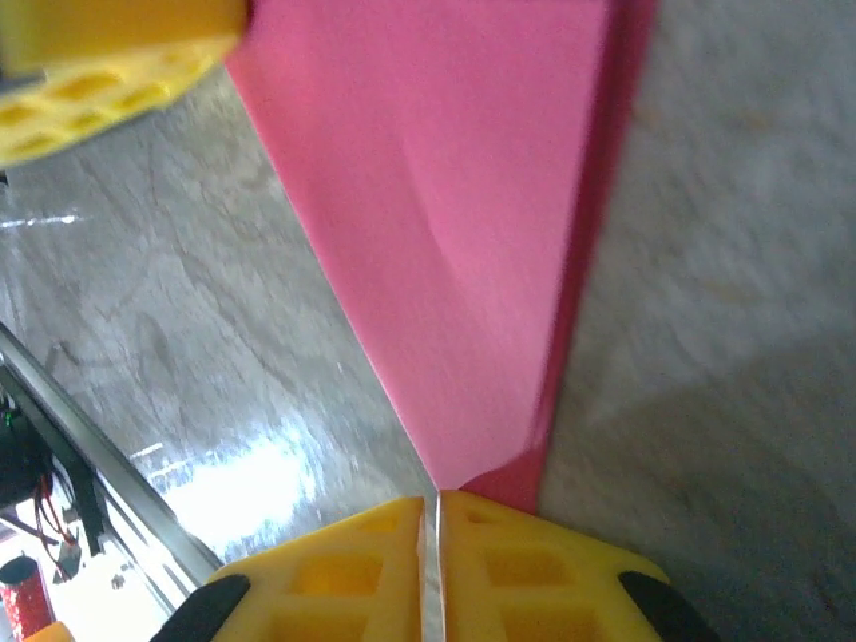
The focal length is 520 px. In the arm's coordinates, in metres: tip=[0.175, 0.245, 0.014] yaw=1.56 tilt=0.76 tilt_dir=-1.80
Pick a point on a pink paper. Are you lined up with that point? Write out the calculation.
Pink paper: at (425, 126)
Spot straight below the gripper: (444, 512)
Gap right in the image ≈ 0.000 m
Gap up in the image ≈ 0.066 m
Image right, in the arm's axes = (cos(yaw), sin(yaw)) = (cos(1.56), sin(1.56)) = (0.011, 1.000)
Image up, in the arm's axes = (-sin(yaw), cos(yaw)) = (-1.000, 0.011)
Move = gap right × image right + gap up × image up = 0.000 × (0.011, 1.000) + 0.066 × (-1.000, 0.011) = (-0.066, 0.001) m
New position = tip + move = (0.175, 0.245) + (-0.066, 0.001) = (0.109, 0.246) m
Distance to move = √((-0.066)² + 0.001²) = 0.066 m
Lined up (within 0.02 m)? 0.066 ≥ 0.02, so no
